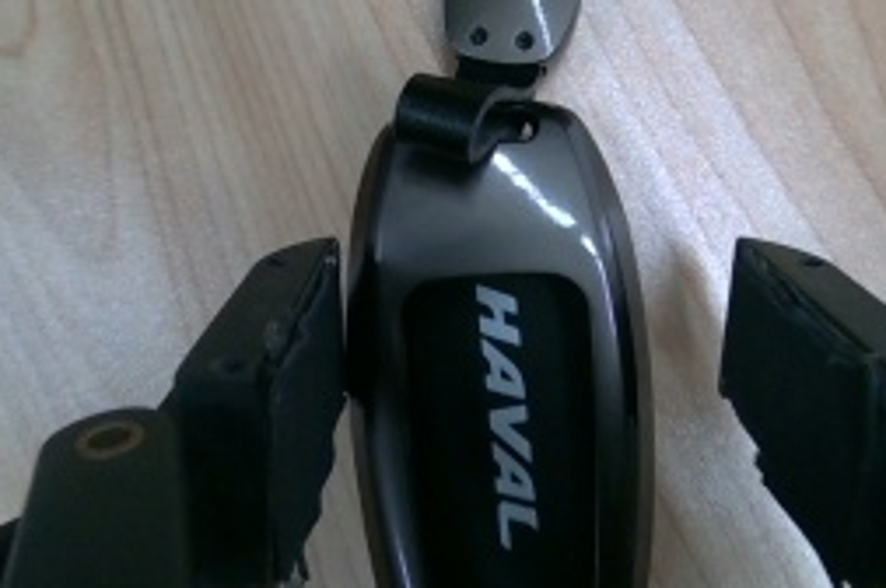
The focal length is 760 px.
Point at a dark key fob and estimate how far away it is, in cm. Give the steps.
Pixel: (495, 302)
Opposite edges: (350, 398), (644, 380)
Size in the image = sqrt((644 - 350)^2 + (398 - 380)^2) = 295 px
Real size ≈ 3.5 cm
Distance from the camera = focal length * real size / size in the image = 760 * 3.5 / 295 = 9.0 cm
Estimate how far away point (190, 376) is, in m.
0.066
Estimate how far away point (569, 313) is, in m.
0.093
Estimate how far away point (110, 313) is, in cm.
12.1
